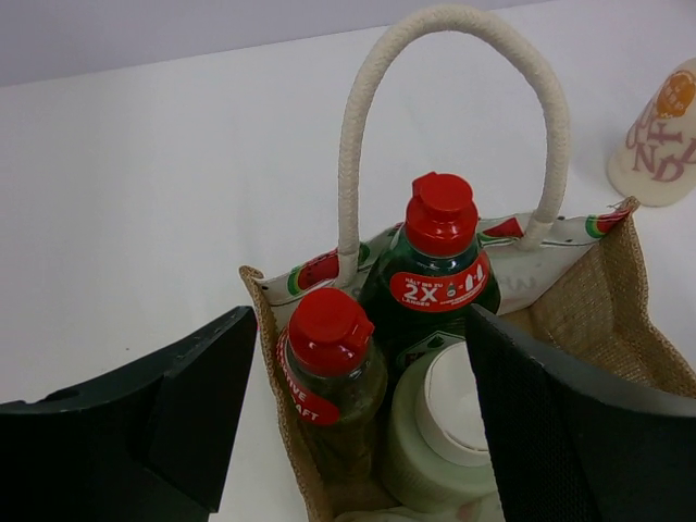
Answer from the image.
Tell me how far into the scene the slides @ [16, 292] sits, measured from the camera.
I can't spot any slides.

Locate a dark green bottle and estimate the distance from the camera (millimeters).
[435, 272], 185 mm

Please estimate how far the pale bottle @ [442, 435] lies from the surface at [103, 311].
324 mm

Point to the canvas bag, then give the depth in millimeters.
[609, 294], 231 mm

